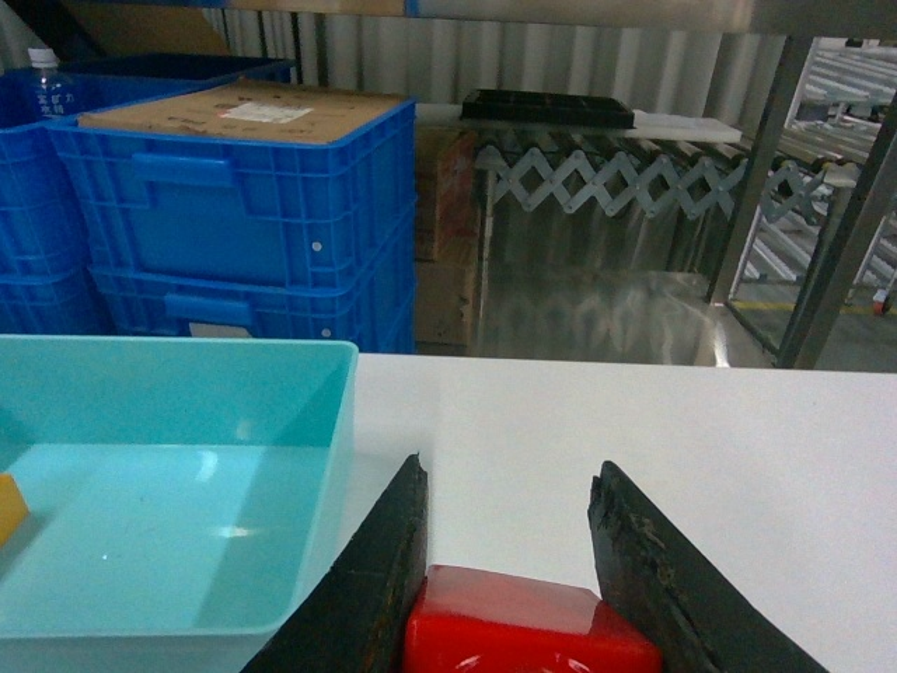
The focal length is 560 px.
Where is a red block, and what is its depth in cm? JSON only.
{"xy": [526, 633], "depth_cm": 6.9}
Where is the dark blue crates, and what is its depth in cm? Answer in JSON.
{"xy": [240, 211], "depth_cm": 59.2}
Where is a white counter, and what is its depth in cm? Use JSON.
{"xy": [673, 436], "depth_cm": 52.1}
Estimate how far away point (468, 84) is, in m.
1.932
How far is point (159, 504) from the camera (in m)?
0.416
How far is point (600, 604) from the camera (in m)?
0.087
